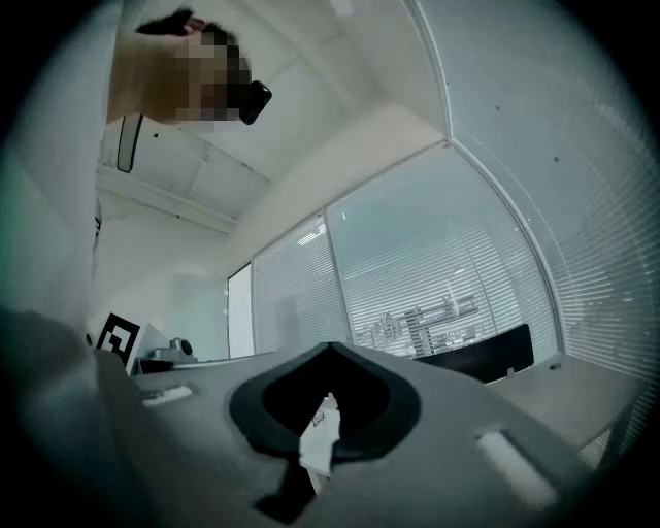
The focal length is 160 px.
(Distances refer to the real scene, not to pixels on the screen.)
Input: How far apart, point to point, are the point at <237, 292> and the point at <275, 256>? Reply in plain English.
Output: The point at <237, 292> and the point at <275, 256> are 0.96 m apart.
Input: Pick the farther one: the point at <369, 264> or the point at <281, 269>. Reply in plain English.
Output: From the camera's viewpoint, the farther of the point at <369, 264> and the point at <281, 269> is the point at <281, 269>.
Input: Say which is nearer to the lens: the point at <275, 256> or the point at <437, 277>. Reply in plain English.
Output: From the camera's viewpoint, the closer of the point at <275, 256> and the point at <437, 277> is the point at <437, 277>.
